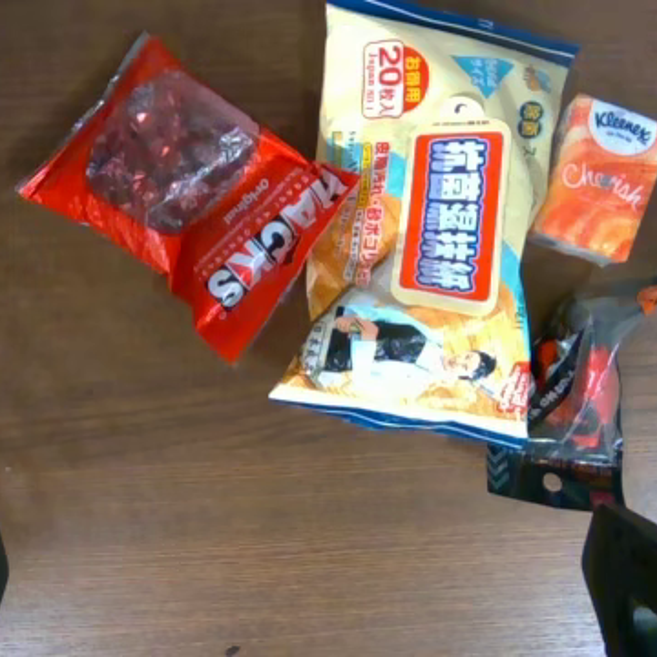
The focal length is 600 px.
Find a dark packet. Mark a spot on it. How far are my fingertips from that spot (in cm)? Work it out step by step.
Where the fingertips would meet: pixel (292, 539), depth ~ 9.5 cm
Dark packet: pixel (563, 473), depth ~ 31.8 cm
Forward = object depth - fingertip depth = 31.8 - 9.5 = 22.3 cm
Right of the fingertips ~ 14.4 cm
Down from the fingertips ~ 4.4 cm
Straight-line distance = sqrt(forward**2 + right**2 + down**2) = sqrt(22.3**2 + 14.4**2 + 4.4**2) = 26.9 cm
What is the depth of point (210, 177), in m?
0.30
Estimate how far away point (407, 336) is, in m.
0.28
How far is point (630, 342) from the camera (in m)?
0.33
